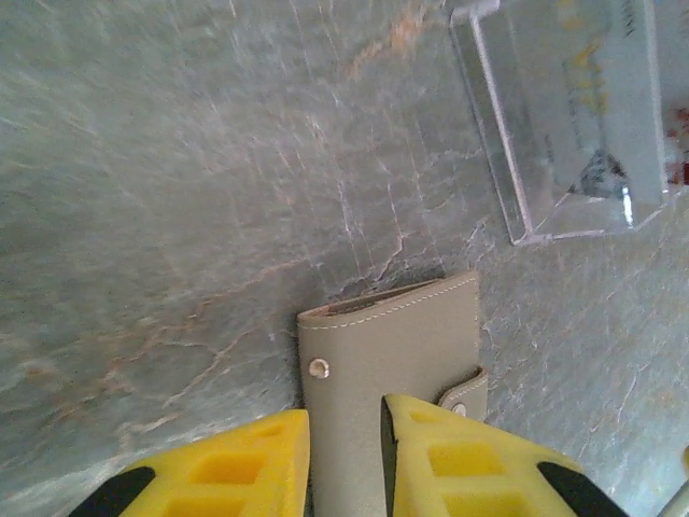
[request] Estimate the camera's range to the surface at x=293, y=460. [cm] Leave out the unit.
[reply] 7.0
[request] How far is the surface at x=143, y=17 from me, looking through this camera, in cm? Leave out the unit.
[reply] 10.0
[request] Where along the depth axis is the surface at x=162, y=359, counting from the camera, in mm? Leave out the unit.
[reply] 112
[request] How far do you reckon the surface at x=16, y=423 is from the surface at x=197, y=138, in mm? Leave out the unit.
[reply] 79
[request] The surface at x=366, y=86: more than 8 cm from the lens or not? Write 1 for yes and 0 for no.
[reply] 1
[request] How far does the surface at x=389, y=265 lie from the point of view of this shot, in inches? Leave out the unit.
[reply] 6.1
